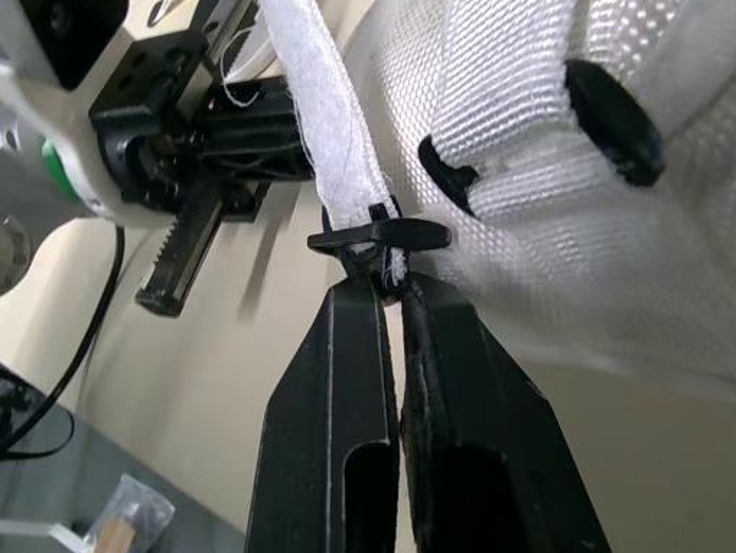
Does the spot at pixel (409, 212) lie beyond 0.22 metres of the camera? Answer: No.
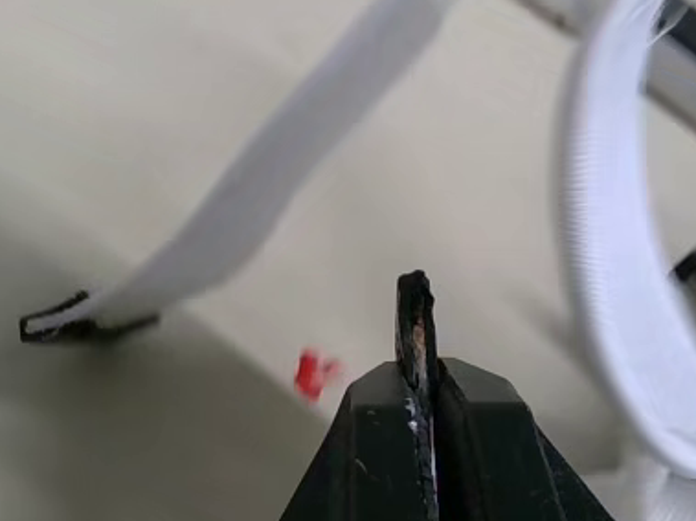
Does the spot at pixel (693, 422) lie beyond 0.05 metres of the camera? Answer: Yes.
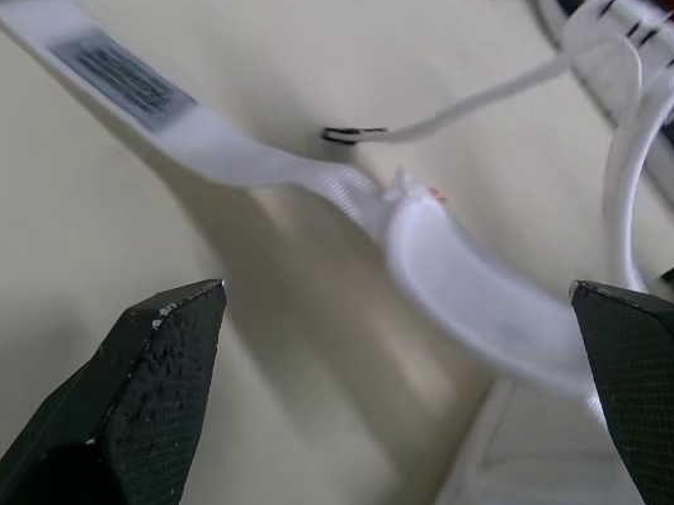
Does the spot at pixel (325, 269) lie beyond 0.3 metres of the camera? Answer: No.
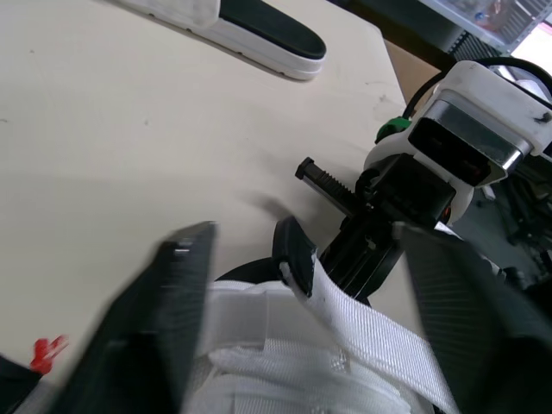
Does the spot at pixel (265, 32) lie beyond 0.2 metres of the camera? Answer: Yes.
